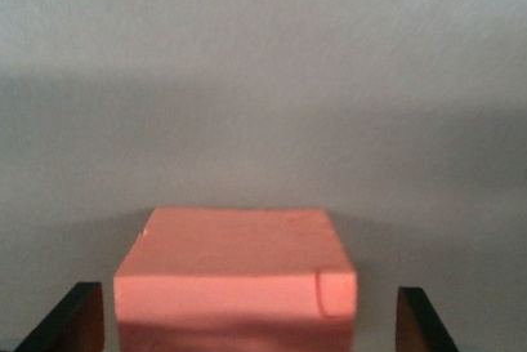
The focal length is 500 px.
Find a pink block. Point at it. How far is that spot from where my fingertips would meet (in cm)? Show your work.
Where the fingertips would meet: at (251, 311), depth ≈ 16.4 cm
Pink block: at (236, 298), depth ≈ 12.8 cm
Forward = object depth − fingertip depth = 12.8 − 16.4 = -3.6 cm
Right of the fingertips ≈ -0.1 cm
Down from the fingertips ≈ -1.7 cm
Distance = √(forward² + right² + down²) = √((-3.6)² + (-0.1)² + (-1.7)²) = 4.0 cm
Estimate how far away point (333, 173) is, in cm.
18.6
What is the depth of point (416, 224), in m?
0.189
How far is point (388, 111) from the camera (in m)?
0.184
